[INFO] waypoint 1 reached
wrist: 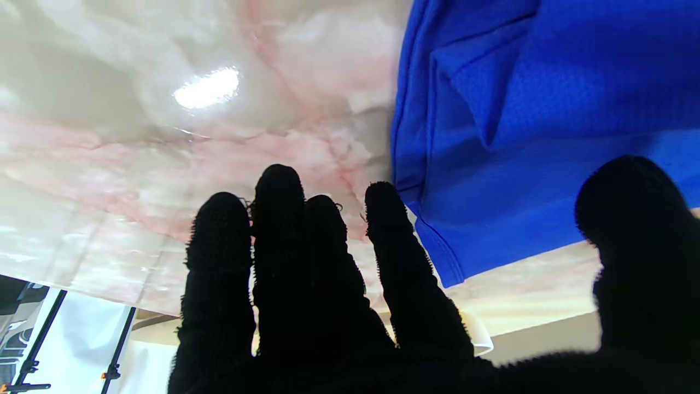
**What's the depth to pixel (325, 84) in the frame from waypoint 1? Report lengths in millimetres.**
123mm

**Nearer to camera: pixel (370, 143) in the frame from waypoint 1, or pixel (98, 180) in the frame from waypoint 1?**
pixel (370, 143) in the frame from waypoint 1

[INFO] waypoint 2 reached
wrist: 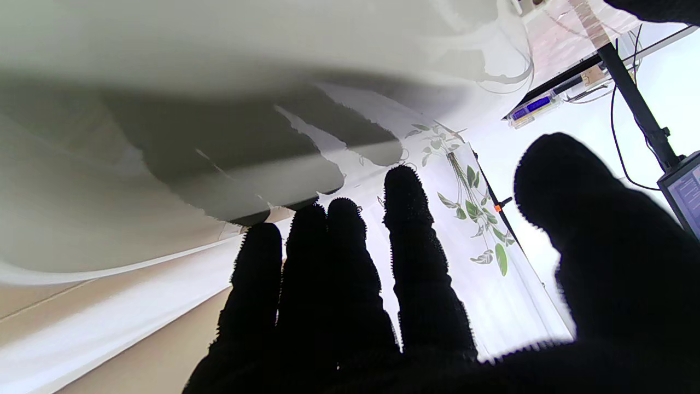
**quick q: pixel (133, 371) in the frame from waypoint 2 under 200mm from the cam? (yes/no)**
no

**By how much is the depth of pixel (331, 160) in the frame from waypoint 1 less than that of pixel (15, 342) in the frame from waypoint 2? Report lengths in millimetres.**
90mm

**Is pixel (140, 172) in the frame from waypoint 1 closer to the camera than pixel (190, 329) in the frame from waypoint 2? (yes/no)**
yes

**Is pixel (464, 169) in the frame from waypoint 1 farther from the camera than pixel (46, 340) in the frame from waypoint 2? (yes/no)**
no

